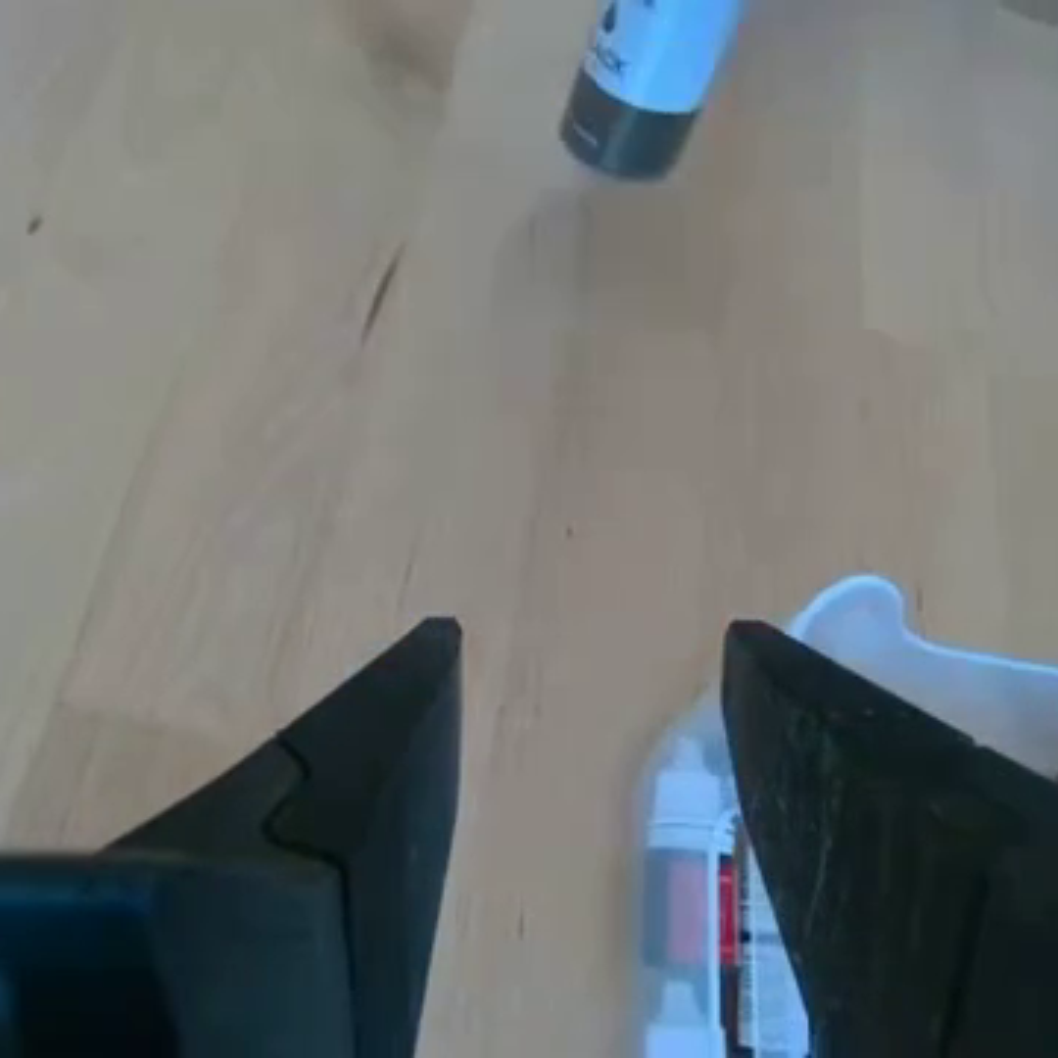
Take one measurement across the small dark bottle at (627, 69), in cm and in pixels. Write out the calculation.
Actual size ≈ 3.6 cm
Edges: (585, 53), (703, 98)
Apparent size = √((703 − 585)² + (98 − 53)²) = 126 px
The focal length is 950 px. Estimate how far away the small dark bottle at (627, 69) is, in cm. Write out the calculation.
Distance = focal length × actual size / apparent size = 950 × 3.6 / 126 = 27.1 cm
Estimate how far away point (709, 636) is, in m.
0.242
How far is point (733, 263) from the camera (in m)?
0.294
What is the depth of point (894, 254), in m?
0.315
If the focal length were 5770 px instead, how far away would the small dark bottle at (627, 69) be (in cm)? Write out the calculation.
Distance = focal length × actual size / apparent size = 5770 × 3.6 / 126 = 164.9 cm
